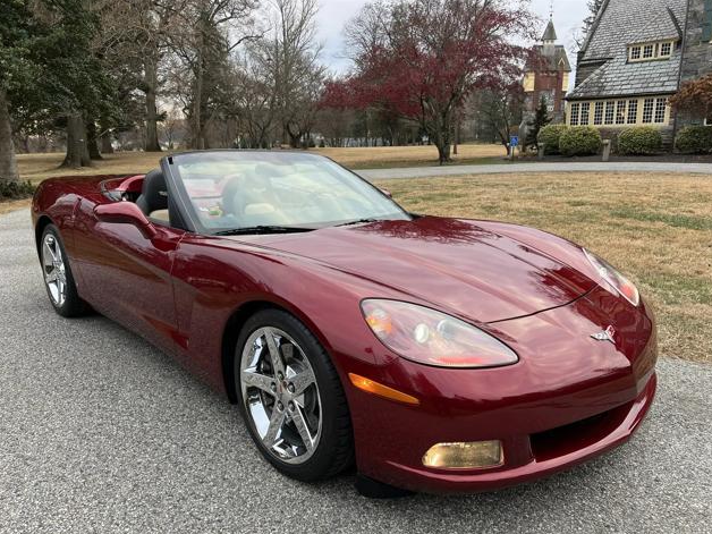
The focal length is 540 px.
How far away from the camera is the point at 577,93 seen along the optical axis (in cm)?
3179

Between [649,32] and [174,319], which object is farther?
[649,32]

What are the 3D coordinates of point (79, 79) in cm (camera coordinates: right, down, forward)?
(-814, -552, 1601)

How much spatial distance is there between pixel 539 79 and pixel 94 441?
52894 millimetres

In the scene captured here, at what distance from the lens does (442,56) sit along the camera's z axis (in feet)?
75.6

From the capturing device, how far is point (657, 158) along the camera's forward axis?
80.0ft

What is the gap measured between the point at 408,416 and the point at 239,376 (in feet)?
3.07

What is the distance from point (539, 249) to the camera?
2822 mm

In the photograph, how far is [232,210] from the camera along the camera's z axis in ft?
9.71

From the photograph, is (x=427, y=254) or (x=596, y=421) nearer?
(x=596, y=421)

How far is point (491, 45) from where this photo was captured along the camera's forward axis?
75.6 ft

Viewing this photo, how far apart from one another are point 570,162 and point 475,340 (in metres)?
24.1

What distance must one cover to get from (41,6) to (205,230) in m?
14.7

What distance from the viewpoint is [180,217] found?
2872 millimetres

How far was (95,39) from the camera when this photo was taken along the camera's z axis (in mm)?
16399

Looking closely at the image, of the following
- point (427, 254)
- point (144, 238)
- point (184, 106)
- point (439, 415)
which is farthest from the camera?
point (184, 106)

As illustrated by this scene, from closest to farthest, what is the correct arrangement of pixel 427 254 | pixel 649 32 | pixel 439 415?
pixel 439 415, pixel 427 254, pixel 649 32

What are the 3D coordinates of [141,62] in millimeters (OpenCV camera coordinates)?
(-11000, -10449, 27803)

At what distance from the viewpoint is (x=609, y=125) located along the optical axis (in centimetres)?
3122

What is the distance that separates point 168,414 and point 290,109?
44532 mm

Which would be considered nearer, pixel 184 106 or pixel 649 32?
pixel 649 32

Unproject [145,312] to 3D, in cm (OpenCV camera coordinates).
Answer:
(-116, 25, 299)

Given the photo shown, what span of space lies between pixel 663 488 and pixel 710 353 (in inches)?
66.8
